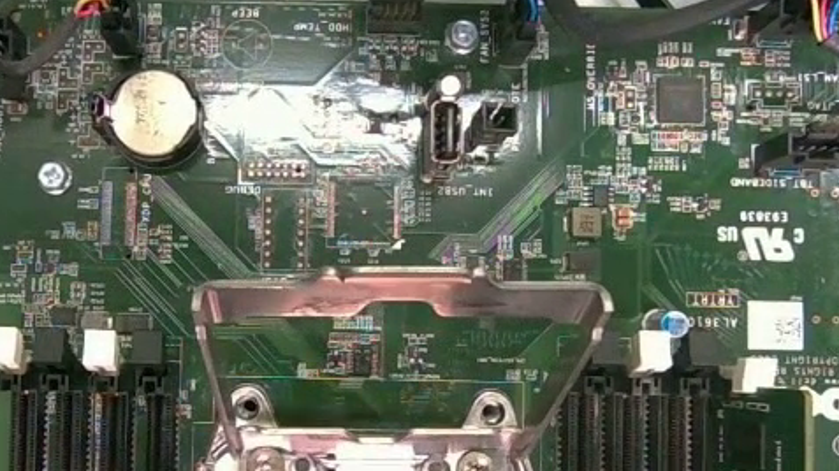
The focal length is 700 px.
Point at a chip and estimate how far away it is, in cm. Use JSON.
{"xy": [681, 95], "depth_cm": 16.3}
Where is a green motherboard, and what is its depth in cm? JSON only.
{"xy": [686, 174], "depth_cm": 16.3}
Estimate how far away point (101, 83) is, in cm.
16.4
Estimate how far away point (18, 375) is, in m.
0.151
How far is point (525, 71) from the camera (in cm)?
16.4
